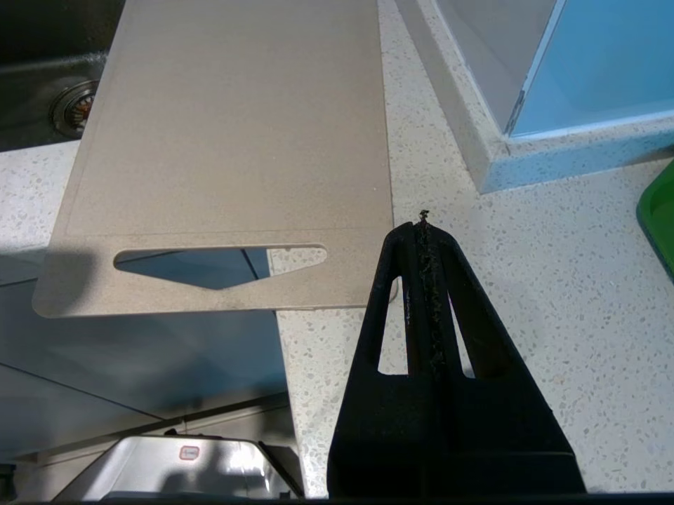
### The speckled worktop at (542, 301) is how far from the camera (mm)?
309 millimetres

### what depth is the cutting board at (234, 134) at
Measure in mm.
384 millimetres

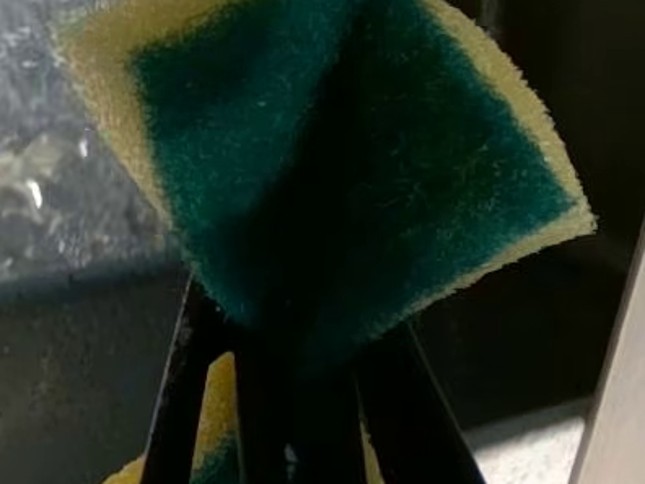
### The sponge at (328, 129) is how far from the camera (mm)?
101 millimetres

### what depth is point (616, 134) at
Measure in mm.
564 millimetres

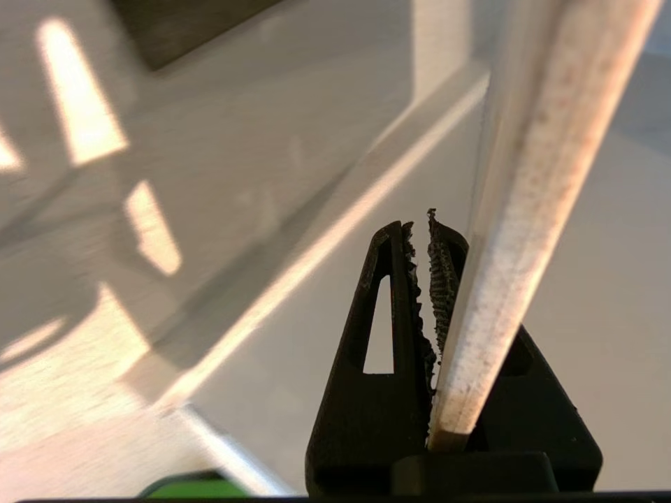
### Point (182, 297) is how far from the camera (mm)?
356 millimetres

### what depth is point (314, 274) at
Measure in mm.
381 millimetres

